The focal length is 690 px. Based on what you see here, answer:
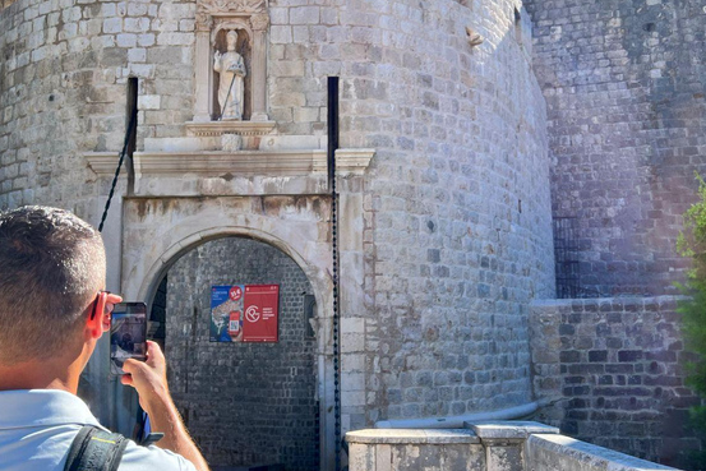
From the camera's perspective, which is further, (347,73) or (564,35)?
(564,35)

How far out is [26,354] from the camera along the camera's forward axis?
119cm

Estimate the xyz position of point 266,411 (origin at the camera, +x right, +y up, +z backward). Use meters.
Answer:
(-1.80, -3.65, -14.17)

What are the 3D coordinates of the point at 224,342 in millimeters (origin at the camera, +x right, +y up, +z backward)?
(-2709, -2253, -14369)

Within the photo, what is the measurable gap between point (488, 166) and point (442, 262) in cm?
165

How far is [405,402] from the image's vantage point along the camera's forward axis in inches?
298

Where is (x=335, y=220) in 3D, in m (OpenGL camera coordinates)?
(-0.20, 0.17, -7.70)

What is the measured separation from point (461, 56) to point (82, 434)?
27.8 ft

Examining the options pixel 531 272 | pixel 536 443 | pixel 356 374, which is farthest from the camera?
pixel 531 272

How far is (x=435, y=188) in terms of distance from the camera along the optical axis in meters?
8.30

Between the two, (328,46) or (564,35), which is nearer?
(328,46)

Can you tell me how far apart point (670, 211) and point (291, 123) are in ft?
28.2

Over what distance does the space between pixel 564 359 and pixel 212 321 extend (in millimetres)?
6613

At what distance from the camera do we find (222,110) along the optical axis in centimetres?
775

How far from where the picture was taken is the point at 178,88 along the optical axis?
7.81m

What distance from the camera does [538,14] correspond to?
14179 millimetres

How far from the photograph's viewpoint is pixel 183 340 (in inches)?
579

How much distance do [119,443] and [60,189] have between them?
7.49 metres

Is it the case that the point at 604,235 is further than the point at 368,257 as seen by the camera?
Yes

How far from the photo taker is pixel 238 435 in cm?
1426

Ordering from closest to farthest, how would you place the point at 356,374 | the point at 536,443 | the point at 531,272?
the point at 536,443
the point at 356,374
the point at 531,272

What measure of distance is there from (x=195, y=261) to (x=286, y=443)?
14.1 feet

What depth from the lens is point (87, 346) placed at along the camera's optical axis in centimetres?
128
